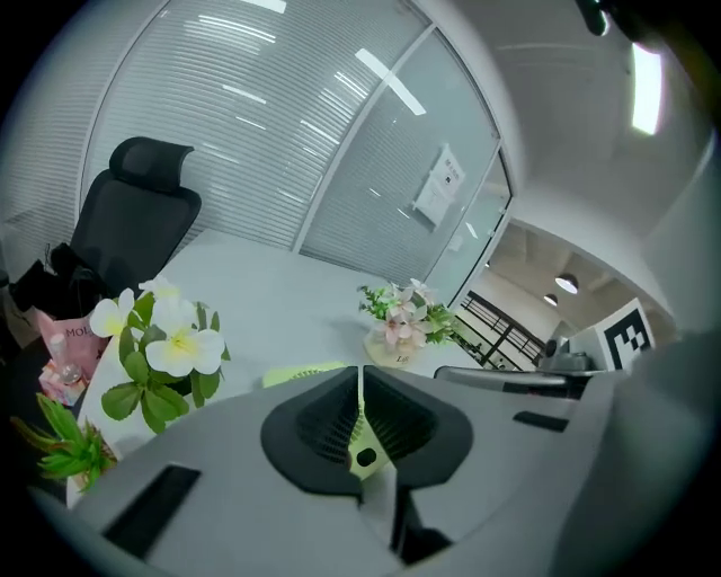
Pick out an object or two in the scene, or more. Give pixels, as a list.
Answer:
- fan (296, 372)

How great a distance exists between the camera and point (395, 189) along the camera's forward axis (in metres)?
0.85

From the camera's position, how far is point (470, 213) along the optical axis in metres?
1.31

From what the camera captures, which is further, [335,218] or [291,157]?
[335,218]

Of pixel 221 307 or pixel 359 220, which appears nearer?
pixel 221 307

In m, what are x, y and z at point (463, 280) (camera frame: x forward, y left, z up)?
(1.939, -1.319, 0.078)

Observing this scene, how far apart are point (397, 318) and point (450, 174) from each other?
3.865ft

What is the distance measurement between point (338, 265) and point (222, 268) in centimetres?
61.9

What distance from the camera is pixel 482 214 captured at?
1.48 m

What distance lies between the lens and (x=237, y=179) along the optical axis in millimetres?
500

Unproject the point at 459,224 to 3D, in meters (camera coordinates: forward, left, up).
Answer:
(1.248, -0.834, 0.511)

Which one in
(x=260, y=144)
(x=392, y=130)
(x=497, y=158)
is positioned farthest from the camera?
(x=497, y=158)

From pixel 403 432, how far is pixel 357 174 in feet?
2.89

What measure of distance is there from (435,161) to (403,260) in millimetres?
679

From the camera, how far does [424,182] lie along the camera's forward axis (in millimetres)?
895

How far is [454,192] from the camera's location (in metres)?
1.04

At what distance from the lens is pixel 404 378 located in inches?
3.31

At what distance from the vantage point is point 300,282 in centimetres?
52.2
